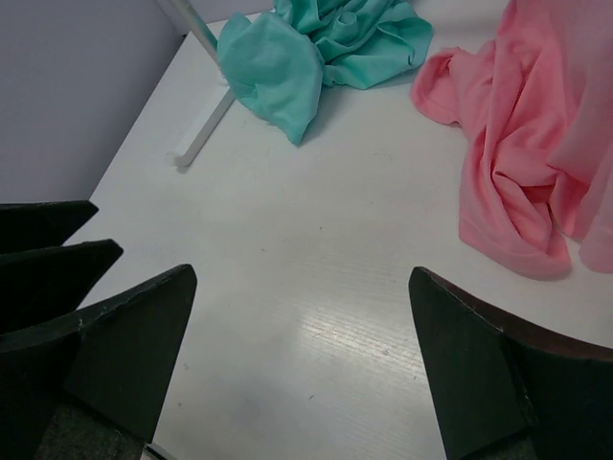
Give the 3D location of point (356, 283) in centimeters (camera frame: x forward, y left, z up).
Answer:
(38.6, -4.3, -5.7)

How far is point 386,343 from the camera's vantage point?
34.6 centimetres

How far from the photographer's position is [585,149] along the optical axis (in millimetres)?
232

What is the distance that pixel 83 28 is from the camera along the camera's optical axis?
68.9cm

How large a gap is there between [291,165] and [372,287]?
21.0 centimetres

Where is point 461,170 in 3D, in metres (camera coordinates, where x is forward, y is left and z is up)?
(0.391, -0.152, 0.059)

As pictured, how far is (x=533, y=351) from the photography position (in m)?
0.069

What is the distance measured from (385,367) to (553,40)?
1.154 ft

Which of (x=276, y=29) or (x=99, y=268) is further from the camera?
(x=276, y=29)

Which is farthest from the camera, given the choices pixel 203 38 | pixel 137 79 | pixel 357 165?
pixel 137 79

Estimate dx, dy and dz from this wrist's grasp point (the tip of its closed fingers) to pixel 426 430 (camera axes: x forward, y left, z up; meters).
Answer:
(0.152, -0.096, -0.145)

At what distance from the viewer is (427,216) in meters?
0.384

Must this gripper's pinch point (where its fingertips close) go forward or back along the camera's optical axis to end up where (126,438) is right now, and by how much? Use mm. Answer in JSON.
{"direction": "back", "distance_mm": 51}

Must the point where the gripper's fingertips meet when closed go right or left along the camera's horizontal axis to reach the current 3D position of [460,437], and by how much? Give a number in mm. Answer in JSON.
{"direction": "right", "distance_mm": 44}

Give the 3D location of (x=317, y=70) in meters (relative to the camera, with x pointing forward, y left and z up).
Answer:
(0.468, -0.003, 0.196)

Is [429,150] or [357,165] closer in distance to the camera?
[429,150]

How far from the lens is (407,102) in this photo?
46.3 cm

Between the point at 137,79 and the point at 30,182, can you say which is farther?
the point at 137,79

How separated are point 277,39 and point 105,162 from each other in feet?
1.575

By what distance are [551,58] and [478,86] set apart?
70 millimetres

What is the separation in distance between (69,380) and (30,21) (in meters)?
0.788

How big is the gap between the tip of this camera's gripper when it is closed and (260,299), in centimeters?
29.2

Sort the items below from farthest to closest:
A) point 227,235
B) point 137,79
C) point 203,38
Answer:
point 137,79 → point 203,38 → point 227,235

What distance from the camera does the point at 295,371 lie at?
14.66 inches

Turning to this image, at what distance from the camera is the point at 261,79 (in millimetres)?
520

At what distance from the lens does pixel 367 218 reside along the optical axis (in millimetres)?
415

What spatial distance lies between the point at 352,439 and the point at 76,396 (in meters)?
0.298
